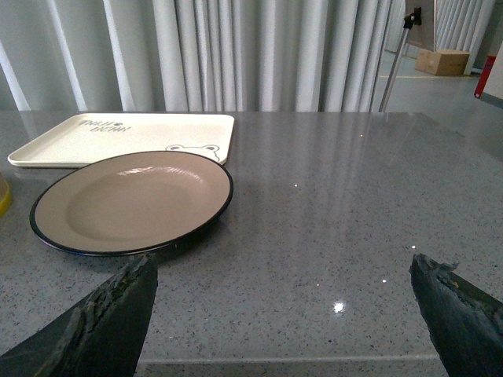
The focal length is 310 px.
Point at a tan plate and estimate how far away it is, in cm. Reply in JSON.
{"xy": [131, 203], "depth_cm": 39.8}
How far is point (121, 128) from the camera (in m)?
0.690
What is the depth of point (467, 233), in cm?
37.7
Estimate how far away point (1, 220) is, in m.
0.396
